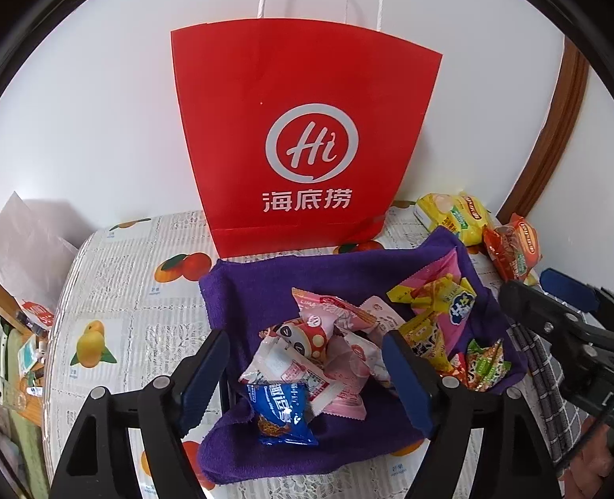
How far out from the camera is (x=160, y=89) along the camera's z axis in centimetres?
21.3

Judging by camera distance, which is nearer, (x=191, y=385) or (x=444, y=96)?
(x=191, y=385)

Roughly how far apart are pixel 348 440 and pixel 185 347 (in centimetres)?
18.7

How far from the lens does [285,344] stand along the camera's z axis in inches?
7.22

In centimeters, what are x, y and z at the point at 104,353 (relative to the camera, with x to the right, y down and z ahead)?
(-23.9, 11.6, 19.1)

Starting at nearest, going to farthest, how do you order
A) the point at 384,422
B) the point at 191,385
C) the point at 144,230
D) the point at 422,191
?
1. the point at 191,385
2. the point at 384,422
3. the point at 144,230
4. the point at 422,191

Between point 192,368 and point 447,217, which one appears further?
point 447,217

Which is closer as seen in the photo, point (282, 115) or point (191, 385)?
point (191, 385)

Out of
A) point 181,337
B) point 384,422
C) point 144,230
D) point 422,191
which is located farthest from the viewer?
point 422,191

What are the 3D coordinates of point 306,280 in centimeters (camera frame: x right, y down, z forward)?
(-0.1, 3.5, 26.9)

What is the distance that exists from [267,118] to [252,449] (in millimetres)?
271

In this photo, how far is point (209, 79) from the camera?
0.138 m

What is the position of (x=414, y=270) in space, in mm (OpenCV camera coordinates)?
(137, 25, 289)

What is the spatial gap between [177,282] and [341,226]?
0.219 meters

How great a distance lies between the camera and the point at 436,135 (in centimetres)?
33.8

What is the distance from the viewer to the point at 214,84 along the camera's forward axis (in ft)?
0.466

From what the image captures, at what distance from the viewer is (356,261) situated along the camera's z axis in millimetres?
277

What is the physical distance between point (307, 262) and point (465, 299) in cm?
18.1

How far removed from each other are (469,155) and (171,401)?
1.769ft

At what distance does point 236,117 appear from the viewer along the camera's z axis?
169 millimetres

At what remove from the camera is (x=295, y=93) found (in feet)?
0.531

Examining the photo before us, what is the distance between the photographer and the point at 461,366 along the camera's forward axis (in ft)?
0.640

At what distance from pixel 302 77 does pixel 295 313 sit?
22.5 centimetres
